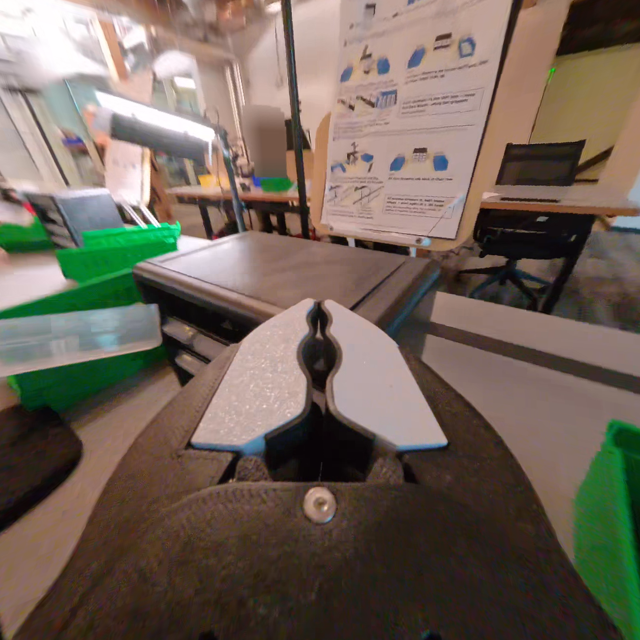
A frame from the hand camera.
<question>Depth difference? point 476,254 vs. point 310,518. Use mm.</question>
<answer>2776</answer>
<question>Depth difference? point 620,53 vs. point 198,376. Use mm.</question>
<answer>3751</answer>
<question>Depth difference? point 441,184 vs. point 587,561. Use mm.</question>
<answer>249</answer>
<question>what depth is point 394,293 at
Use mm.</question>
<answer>199</answer>
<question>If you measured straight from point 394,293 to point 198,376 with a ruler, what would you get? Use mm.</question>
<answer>153</answer>
